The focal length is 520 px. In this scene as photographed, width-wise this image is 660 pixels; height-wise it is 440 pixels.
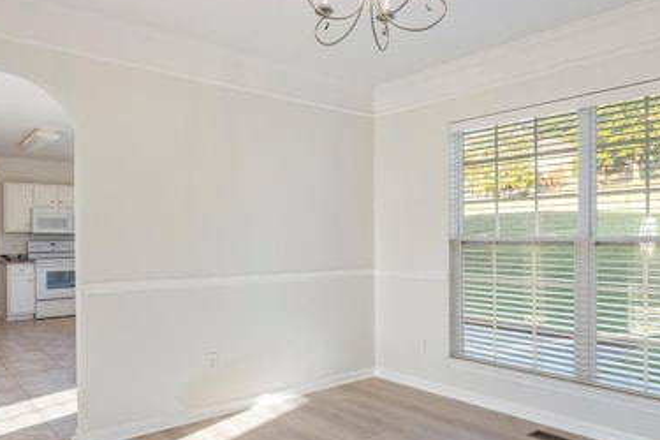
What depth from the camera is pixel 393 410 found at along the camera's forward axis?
12.6ft

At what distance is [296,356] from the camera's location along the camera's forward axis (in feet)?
13.7

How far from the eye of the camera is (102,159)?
3055 millimetres

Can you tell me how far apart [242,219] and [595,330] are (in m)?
2.48

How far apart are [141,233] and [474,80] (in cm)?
274

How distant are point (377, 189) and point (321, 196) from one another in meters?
0.66

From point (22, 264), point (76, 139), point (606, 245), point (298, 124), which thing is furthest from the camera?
point (22, 264)

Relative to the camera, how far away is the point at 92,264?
9.78ft

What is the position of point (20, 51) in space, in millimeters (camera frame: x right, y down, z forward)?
(-1770, -960, 2759)

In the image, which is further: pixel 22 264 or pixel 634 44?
pixel 22 264

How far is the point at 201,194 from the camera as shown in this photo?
357 cm

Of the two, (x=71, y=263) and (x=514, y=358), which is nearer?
(x=514, y=358)

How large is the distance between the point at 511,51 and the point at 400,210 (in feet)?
4.86

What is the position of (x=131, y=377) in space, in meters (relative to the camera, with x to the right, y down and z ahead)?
(-1.28, 1.01, 3.14)

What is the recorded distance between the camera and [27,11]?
2.78 metres

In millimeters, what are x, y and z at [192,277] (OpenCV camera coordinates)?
(-969, 402, 3498)

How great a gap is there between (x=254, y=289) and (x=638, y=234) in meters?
2.52

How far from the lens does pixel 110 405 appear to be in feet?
9.93

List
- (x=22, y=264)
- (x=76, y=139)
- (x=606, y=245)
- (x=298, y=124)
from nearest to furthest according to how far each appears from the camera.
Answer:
(x=76, y=139) → (x=606, y=245) → (x=298, y=124) → (x=22, y=264)

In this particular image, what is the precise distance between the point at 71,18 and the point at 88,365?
2097 millimetres

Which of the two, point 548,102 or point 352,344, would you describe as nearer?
point 548,102

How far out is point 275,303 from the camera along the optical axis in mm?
4036

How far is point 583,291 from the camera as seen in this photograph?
12.0ft
